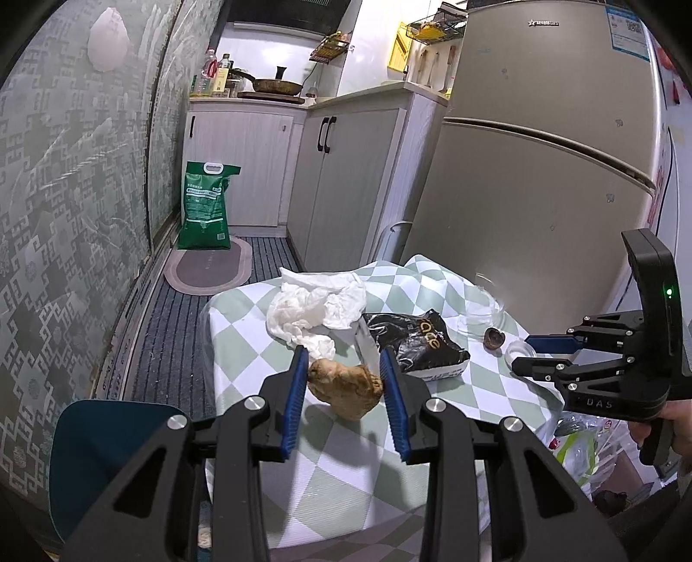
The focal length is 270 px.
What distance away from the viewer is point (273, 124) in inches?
42.20

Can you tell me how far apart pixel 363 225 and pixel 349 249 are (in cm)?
9.4

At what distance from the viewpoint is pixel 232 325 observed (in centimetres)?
16.6

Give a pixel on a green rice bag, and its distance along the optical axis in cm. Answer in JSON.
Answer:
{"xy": [206, 208], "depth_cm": 107.8}

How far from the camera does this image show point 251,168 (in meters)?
1.162

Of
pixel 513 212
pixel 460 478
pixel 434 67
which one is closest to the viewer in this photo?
pixel 460 478

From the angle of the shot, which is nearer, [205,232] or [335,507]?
[335,507]

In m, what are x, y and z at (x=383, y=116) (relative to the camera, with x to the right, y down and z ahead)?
(0.089, -0.376, 0.496)

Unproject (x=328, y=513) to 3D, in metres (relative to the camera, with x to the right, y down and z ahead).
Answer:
(-0.006, 0.095, 0.081)

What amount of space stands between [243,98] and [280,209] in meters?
0.625

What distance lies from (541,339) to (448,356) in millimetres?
110

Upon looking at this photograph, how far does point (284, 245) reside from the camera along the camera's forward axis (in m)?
1.367

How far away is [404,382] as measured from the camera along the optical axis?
90 mm

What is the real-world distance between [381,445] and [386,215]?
0.503m

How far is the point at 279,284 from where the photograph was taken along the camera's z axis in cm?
22.3

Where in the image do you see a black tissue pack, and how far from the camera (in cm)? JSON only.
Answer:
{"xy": [415, 342], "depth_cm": 17.0}

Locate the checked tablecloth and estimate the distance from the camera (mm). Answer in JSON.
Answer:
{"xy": [242, 372], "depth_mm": 137}

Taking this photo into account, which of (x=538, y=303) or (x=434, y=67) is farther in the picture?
(x=434, y=67)

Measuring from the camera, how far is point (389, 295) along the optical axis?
239 millimetres

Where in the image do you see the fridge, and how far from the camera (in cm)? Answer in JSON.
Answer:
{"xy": [541, 143], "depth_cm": 24.4}

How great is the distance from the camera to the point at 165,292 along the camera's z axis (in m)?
0.819
